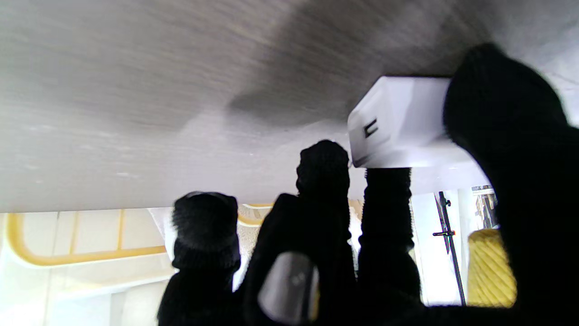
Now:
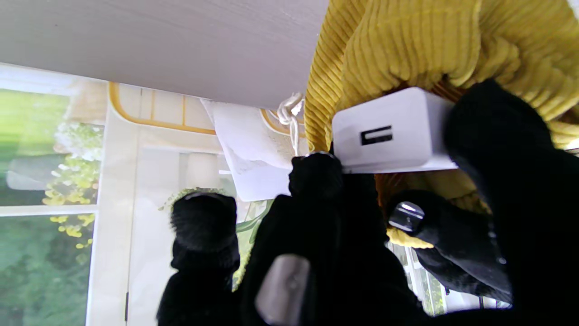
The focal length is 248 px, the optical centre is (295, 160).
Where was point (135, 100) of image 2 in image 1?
[48, 232]
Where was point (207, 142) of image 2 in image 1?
[153, 267]
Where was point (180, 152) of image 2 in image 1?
[113, 292]
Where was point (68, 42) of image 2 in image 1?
out of view
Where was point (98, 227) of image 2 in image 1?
out of view
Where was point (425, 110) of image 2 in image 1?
moved
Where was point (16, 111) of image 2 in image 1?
out of view
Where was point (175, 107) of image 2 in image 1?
[109, 226]
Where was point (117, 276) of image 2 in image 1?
out of view
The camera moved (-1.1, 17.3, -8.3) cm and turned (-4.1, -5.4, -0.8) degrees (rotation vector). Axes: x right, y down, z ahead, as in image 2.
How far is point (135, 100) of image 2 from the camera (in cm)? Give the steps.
In image 1: (48, 232)
Lens distortion: small
Without the rotation = (48, 232) rotated by (4.1, 5.4, 0.8) degrees = (93, 205)
Disparity in y = 205 - 100 = 105 px
Pixels from centre = 205 - 160 = 45 px
Depth = (focal length * move down - pixels from centre * move ahead) / disparity = (248 * 17.3 - 45 * (-8.3)) / 105 = (4290.4 - (-373.5)) / 105 = 4663.9 / 105 = 44.4 cm
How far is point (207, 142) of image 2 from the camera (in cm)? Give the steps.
In image 1: (153, 267)
Lens distortion: small
Without the rotation = (153, 267) rotated by (4.1, 5.4, 0.8) degrees = (185, 240)
Disparity in y = 240 - 142 = 98 px
Pixels from centre = 240 - 160 = 80 px
Depth = (focal length * move down - pixels from centre * move ahead) / disparity = (248 * 17.3 - 80 * (-8.3)) / 98 = (4290.4 - (-664)) / 98 = 4954.4 / 98 = 50.6 cm
